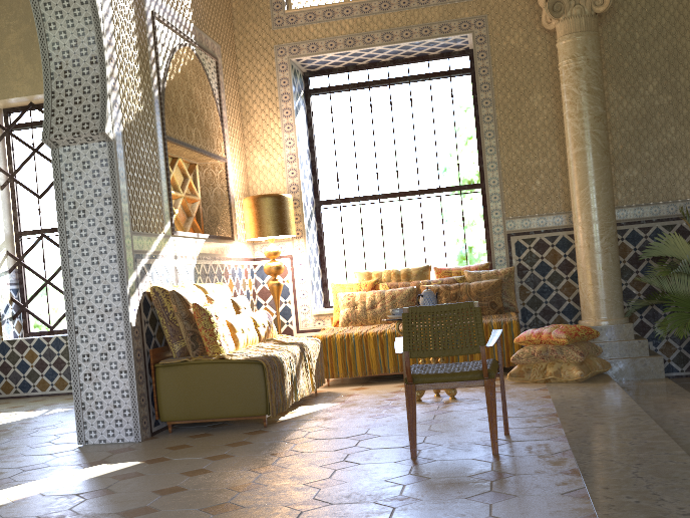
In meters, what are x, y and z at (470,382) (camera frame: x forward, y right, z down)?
(7.18, 1.02, 1.00)

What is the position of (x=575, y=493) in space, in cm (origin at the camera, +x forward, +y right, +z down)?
(556, 144, 147)

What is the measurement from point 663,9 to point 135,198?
8.17 m

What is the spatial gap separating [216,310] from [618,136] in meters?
6.77

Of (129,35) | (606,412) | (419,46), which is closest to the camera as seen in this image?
(606,412)

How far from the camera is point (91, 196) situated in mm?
9105

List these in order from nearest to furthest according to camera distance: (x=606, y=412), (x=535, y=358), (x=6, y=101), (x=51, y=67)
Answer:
1. (x=606, y=412)
2. (x=51, y=67)
3. (x=535, y=358)
4. (x=6, y=101)

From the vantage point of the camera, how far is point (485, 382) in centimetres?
715

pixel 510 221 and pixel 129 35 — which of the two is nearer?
pixel 129 35

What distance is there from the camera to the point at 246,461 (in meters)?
7.52

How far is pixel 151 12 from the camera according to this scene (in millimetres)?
10572

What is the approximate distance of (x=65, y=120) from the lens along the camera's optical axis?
9.04 metres

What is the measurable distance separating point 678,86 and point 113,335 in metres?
8.75

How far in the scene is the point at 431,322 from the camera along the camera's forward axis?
7.07 meters

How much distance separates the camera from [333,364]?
12380mm

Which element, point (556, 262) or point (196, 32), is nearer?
point (196, 32)

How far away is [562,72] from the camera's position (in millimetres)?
12464

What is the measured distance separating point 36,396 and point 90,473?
762cm

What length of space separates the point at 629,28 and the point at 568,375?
5483 millimetres

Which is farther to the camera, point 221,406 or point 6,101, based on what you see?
point 6,101

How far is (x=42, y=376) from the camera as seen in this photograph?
47.8 feet

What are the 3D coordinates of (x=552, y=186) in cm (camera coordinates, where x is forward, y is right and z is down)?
(1320, 305, -107)

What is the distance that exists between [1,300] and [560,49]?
9735 mm
